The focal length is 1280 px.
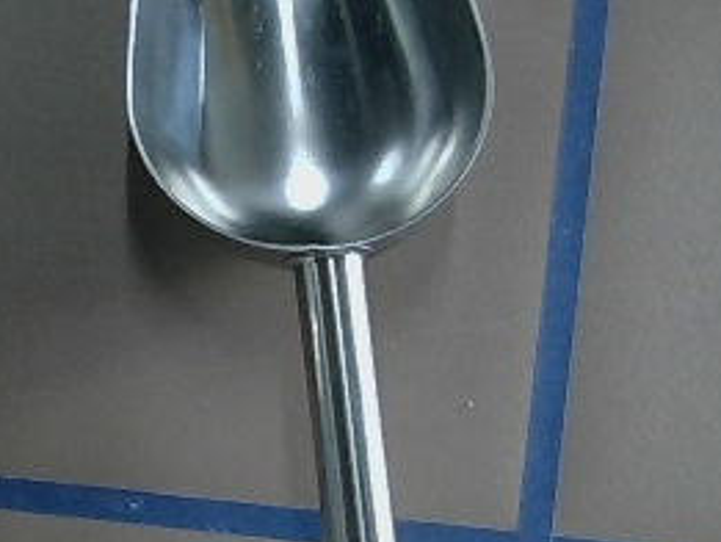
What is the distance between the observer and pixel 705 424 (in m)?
0.391

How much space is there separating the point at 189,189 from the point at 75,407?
0.078m

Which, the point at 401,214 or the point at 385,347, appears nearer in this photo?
the point at 401,214

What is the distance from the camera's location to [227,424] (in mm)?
377

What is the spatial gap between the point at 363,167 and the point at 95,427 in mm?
109

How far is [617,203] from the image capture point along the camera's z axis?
39.7 cm

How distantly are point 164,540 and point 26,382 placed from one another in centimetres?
6.3

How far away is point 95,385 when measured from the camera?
1.230ft

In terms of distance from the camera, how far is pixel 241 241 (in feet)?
1.113

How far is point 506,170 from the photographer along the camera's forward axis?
396 mm

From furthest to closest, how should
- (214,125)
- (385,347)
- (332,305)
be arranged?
(385,347)
(214,125)
(332,305)

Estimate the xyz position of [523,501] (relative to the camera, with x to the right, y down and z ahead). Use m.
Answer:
(0.048, 0.068, 0.383)

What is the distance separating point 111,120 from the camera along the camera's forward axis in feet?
1.268

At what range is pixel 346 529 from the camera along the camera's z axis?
12.73 inches

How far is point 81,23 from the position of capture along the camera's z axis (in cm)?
38.9

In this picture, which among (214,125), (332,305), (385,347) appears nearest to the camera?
(332,305)

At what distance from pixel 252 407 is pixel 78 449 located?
0.054 metres

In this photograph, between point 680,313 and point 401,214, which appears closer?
point 401,214

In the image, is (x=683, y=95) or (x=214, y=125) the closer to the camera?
(x=214, y=125)

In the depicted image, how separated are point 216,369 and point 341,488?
0.070 metres

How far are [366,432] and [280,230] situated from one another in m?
0.061

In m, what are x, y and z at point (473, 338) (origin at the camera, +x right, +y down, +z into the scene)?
(0.033, 0.020, 0.388)

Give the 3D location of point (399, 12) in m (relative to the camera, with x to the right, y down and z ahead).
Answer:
(0.010, -0.072, 0.371)
